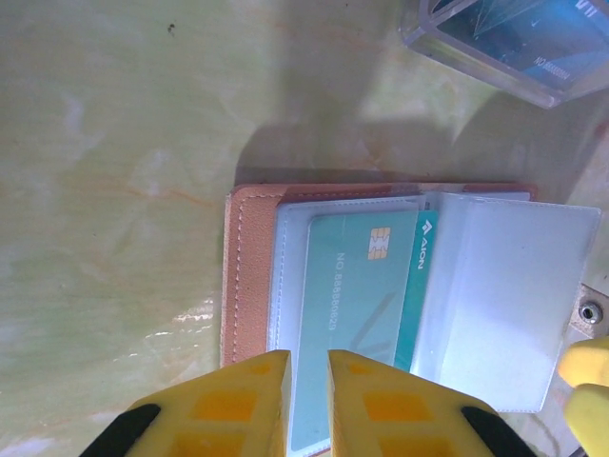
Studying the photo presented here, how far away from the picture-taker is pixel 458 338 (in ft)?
0.51

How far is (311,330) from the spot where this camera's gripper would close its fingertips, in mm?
25

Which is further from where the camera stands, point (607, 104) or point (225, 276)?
point (607, 104)

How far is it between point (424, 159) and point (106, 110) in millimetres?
108

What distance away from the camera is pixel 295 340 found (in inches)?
4.64

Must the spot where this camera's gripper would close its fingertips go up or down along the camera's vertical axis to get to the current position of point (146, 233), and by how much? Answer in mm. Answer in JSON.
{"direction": "up", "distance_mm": 28}

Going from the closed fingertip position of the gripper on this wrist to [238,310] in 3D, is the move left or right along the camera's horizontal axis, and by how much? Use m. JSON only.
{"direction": "left", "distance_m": 0.021}

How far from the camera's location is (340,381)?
0.240 feet

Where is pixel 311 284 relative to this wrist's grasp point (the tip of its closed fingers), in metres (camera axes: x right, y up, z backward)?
(0.001, 0.013, -0.020)

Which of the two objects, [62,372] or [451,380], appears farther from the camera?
[451,380]

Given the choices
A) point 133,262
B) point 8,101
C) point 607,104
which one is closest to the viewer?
point 8,101

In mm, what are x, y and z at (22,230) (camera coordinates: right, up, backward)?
(-61, -1, -80)

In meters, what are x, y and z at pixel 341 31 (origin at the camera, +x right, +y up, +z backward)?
(0.011, 0.057, -0.108)

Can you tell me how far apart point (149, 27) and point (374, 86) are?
6.8 centimetres

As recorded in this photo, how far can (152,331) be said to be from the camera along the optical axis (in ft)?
0.33

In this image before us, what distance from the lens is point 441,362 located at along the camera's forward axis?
6.11 inches

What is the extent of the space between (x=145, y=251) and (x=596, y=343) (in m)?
0.17

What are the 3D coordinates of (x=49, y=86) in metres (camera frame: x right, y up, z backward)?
(-0.052, 0.029, -0.076)

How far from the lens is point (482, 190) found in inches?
6.53

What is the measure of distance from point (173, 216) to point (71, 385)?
4.9 centimetres

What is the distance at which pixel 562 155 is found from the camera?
7.86 inches

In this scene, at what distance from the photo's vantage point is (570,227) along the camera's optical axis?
14.5cm

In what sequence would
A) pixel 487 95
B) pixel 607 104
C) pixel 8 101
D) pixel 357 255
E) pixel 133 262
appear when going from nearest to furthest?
pixel 8 101, pixel 133 262, pixel 357 255, pixel 487 95, pixel 607 104

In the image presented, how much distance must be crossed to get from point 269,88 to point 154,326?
2.83 inches

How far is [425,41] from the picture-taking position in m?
0.12
